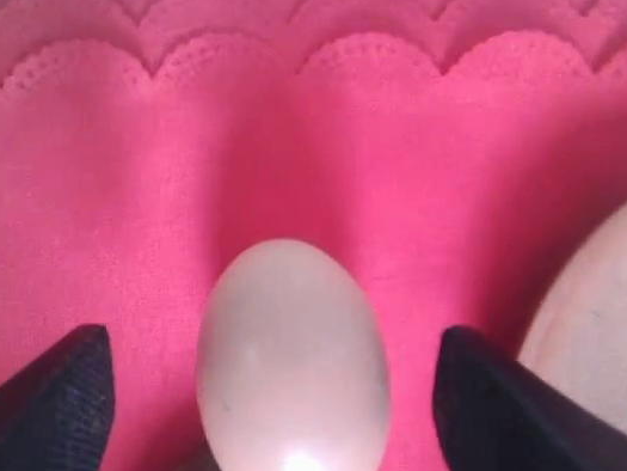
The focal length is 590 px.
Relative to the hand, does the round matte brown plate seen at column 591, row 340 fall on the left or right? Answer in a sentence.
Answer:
Aligning the TCP with the round matte brown plate seen at column 591, row 340 requires a shift to the right.
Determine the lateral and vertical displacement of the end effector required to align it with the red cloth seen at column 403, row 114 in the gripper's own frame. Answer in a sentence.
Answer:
The sideways and vertical offset from the gripper's axis to the red cloth seen at column 403, row 114 is 0.032 meters to the right and 0.042 meters up.
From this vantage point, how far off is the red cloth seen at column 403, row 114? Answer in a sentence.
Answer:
In camera coordinates, the red cloth seen at column 403, row 114 has a depth of 0.150 meters.
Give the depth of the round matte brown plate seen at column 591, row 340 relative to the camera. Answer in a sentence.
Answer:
Seen from the camera, the round matte brown plate seen at column 591, row 340 lies at a depth of 0.141 meters.
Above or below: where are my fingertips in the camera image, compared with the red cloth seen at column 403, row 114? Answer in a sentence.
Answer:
The fingertips appear below the red cloth seen at column 403, row 114 in the camera image.
